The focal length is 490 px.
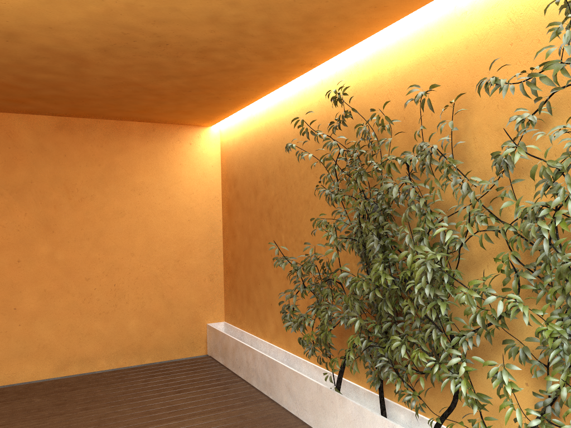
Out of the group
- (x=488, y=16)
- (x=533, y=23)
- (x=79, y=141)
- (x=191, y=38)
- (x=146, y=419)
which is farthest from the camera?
(x=79, y=141)

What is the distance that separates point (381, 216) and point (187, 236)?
3.80 metres

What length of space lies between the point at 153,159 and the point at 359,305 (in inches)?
155

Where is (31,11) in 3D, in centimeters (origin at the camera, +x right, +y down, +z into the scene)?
(-152, -121, 296)

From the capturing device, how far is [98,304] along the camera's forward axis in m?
5.87

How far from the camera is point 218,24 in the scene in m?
3.22

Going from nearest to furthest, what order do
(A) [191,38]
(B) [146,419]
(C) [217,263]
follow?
(A) [191,38] < (B) [146,419] < (C) [217,263]

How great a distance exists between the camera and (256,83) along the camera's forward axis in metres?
4.61

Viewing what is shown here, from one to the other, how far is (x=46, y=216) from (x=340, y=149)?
12.2ft

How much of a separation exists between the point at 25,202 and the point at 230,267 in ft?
8.19

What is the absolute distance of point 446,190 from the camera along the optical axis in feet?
10.0

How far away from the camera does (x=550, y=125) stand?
2435 mm

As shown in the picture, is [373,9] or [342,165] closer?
[373,9]

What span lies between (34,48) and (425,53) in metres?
2.73

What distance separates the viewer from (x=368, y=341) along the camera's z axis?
3.17 m

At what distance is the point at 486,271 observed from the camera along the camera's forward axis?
2.79 metres

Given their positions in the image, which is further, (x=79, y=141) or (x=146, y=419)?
(x=79, y=141)

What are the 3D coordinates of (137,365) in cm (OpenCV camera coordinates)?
(-181, 185, 603)

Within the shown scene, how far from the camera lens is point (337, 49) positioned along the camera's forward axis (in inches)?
147

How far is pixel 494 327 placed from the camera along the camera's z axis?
108 inches

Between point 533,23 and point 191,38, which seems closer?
point 533,23

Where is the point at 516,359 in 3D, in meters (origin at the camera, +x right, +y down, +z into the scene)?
(1.23, 0.77, 2.63)

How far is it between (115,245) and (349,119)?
346 centimetres
